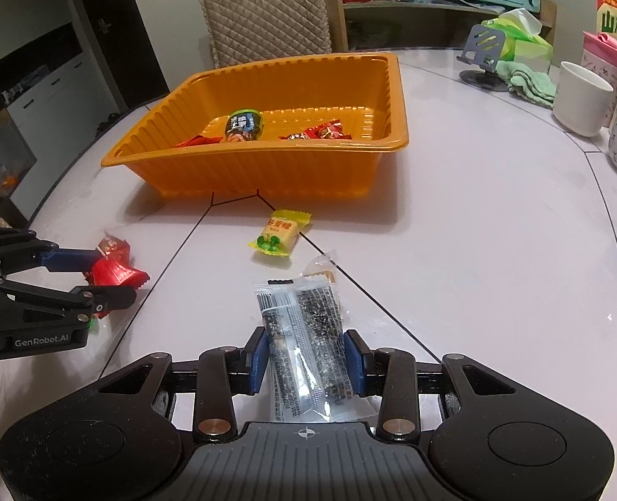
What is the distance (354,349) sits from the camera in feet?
0.365

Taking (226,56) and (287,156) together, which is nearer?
(287,156)

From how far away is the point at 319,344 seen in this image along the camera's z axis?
13.5 centimetres

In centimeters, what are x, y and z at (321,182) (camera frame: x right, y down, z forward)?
(1.1, -5.6, 25.1)

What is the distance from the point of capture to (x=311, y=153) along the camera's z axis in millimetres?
221

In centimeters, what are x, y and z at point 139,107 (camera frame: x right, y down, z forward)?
(-34.9, -30.0, 53.7)

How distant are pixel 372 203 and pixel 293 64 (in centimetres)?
21.9

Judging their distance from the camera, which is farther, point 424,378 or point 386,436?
point 424,378

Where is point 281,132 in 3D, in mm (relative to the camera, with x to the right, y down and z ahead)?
(-31, -137, 344)

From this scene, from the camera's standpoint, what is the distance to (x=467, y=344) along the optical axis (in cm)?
16.9

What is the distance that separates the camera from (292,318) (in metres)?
0.141

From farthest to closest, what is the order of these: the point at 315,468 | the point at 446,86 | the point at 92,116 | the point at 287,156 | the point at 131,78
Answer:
1. the point at 131,78
2. the point at 92,116
3. the point at 446,86
4. the point at 287,156
5. the point at 315,468

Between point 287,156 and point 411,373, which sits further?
point 287,156

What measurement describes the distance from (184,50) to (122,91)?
2.035 metres

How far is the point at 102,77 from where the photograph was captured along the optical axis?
2.214 meters

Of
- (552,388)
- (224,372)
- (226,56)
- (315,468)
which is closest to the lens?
(315,468)

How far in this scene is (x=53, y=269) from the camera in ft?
0.604

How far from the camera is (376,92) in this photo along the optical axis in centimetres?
33.1

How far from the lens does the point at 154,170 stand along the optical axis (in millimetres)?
268

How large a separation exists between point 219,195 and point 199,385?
0.245 meters

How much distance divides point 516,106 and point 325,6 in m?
0.861

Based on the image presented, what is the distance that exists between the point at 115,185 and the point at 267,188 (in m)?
0.231

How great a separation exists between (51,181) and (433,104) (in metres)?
2.473
